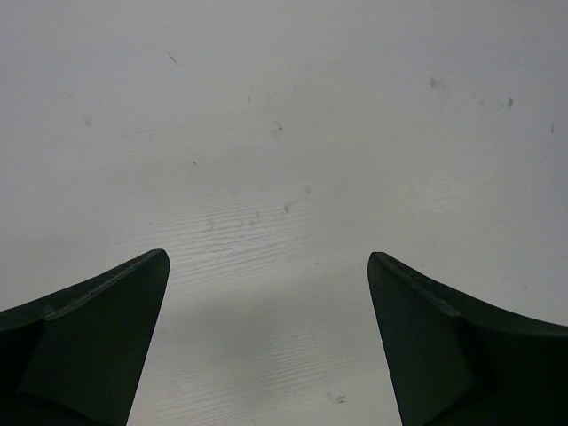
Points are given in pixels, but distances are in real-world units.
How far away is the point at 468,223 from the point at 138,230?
34.1 centimetres

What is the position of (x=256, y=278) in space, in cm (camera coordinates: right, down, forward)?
(-2.4, 5.8, 33.6)

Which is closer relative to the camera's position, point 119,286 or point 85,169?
point 119,286

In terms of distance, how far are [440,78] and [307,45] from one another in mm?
158

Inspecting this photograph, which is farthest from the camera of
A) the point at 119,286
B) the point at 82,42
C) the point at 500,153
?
the point at 500,153

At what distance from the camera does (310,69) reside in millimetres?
377

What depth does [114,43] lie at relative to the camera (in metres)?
0.355

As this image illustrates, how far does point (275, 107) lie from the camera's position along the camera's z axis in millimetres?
365

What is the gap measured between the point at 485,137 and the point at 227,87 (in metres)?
0.293

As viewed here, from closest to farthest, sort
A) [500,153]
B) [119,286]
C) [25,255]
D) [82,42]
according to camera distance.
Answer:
[119,286]
[25,255]
[82,42]
[500,153]

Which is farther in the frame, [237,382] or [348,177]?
[348,177]

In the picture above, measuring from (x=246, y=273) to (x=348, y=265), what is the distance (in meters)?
0.102

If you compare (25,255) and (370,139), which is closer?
(25,255)

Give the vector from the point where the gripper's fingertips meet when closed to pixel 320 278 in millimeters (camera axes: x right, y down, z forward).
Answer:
(45, 42, 194)

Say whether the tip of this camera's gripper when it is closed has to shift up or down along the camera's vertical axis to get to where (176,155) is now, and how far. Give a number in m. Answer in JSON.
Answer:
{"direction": "up", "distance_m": 0.079}

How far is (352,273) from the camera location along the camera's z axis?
34.8 centimetres

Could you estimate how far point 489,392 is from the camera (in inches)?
2.61

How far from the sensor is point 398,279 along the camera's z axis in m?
0.112

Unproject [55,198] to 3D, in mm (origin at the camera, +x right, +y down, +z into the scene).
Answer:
(-213, -19, 324)

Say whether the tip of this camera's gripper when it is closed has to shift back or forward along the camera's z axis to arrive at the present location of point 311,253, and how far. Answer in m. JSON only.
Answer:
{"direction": "forward", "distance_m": 0.197}

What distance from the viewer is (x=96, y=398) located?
3.66 inches

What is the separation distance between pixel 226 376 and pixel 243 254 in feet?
0.373

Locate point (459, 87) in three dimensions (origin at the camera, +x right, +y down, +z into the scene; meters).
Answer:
(0.207, -0.152, 0.397)

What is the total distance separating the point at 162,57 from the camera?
14.14 inches

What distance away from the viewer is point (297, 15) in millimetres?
387

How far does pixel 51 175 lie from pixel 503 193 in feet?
1.542

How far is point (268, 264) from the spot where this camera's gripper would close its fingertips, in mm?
192
